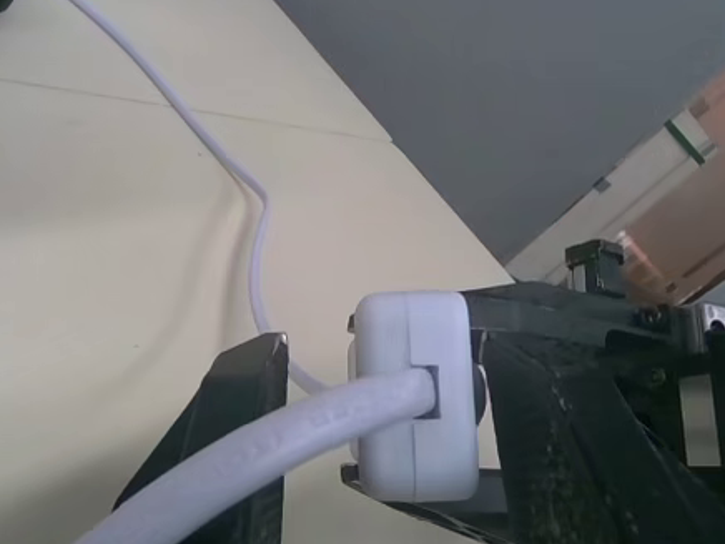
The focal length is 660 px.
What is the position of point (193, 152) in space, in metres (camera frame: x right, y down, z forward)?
(-0.090, -0.064, 0.348)

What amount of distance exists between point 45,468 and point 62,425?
0.015 metres

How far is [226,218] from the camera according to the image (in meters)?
0.329

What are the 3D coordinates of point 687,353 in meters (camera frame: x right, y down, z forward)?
(0.075, 0.019, 0.153)

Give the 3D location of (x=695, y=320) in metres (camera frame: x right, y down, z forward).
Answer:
(0.080, 0.012, 0.160)

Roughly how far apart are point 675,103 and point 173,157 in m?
0.655

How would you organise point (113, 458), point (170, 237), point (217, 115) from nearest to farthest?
point (113, 458), point (170, 237), point (217, 115)

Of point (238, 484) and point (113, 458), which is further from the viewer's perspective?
point (113, 458)

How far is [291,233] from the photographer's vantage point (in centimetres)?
36.8

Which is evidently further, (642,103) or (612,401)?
(642,103)

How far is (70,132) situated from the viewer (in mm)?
282

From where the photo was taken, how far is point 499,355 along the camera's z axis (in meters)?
0.099

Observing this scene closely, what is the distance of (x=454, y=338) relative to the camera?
89mm

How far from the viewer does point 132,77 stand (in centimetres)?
35.4

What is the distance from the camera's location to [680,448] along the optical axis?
15.2 centimetres

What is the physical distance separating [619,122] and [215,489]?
0.823m

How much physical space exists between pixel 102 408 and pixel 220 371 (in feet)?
0.427

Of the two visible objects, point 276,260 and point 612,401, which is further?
point 276,260

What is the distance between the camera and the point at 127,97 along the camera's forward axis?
335mm

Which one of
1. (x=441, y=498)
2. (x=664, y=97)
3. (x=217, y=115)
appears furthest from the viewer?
(x=664, y=97)

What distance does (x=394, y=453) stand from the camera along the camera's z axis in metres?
0.085

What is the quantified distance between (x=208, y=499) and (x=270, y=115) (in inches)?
17.04
